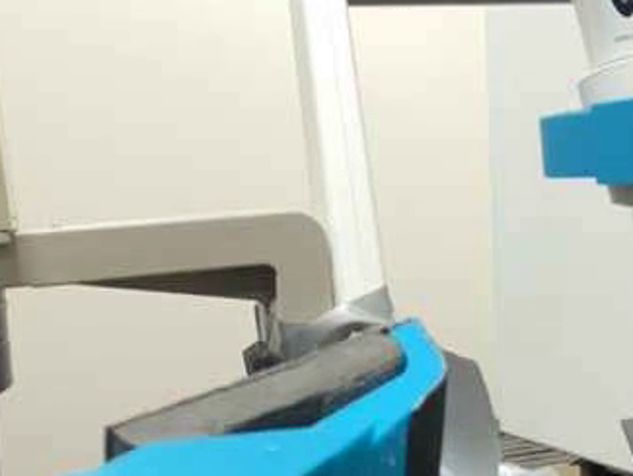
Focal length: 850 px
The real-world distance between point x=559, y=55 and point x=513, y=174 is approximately 105mm.
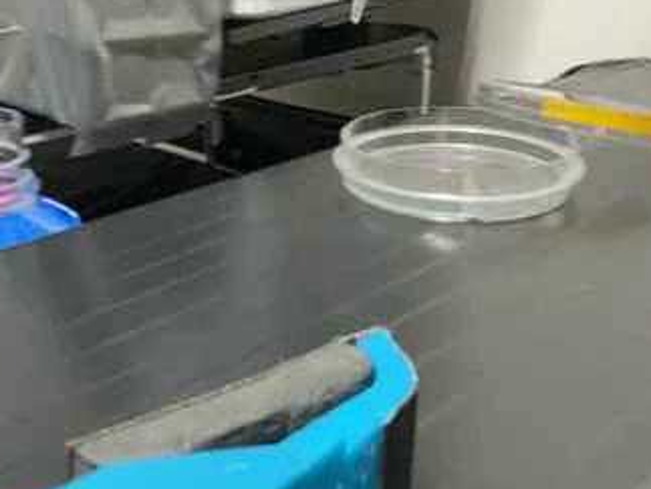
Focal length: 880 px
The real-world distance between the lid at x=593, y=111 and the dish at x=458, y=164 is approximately 56mm.
